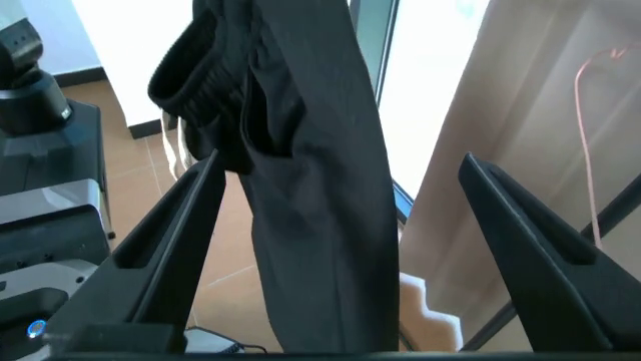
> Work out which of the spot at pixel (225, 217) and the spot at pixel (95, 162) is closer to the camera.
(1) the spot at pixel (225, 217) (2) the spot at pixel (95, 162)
(2) the spot at pixel (95, 162)
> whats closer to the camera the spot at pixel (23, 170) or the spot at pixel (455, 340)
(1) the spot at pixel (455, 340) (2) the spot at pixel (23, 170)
(2) the spot at pixel (23, 170)
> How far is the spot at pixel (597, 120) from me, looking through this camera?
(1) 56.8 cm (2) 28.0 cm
(1) 56.8 cm
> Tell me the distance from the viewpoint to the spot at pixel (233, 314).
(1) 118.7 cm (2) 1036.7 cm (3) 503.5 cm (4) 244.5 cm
(1) 118.7 cm
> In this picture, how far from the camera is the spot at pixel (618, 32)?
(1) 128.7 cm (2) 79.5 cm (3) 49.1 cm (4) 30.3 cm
(3) 49.1 cm
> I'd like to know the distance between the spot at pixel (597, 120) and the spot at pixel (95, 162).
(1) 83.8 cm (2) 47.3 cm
(1) 83.8 cm
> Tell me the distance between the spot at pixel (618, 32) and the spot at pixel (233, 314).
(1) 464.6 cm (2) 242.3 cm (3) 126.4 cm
(3) 126.4 cm
